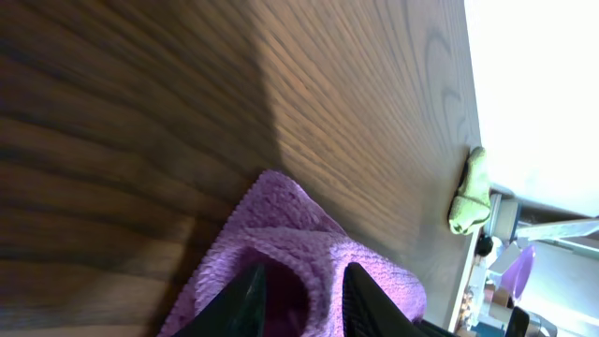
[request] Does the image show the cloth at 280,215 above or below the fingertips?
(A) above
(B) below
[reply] (A)
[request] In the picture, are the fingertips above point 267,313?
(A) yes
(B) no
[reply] (A)
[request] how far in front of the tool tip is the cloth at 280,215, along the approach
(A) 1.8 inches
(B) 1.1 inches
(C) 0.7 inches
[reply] (A)
